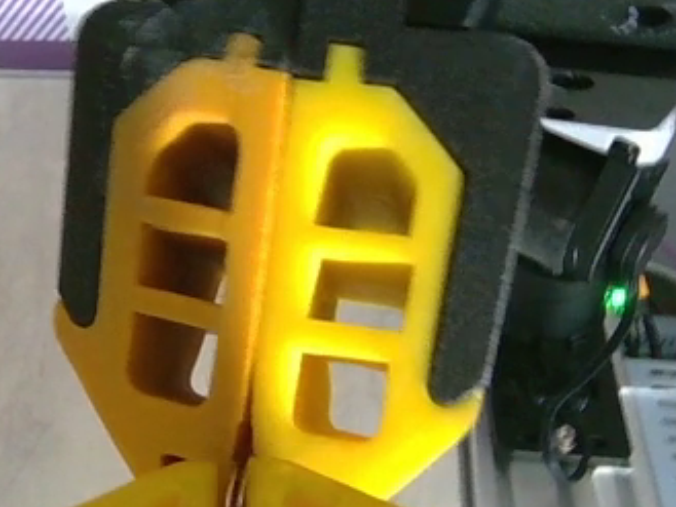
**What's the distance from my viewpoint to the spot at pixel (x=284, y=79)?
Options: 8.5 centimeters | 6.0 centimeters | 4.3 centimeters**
8.5 centimeters

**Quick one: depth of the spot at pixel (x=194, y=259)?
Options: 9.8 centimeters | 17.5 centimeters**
9.8 centimeters

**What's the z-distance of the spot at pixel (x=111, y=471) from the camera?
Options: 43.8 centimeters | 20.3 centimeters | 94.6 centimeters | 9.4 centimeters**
43.8 centimeters

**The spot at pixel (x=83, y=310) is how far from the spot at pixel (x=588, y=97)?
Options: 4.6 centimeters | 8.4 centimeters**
8.4 centimeters

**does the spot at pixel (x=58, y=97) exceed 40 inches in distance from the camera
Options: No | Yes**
No

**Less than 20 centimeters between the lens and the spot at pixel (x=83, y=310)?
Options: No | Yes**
Yes

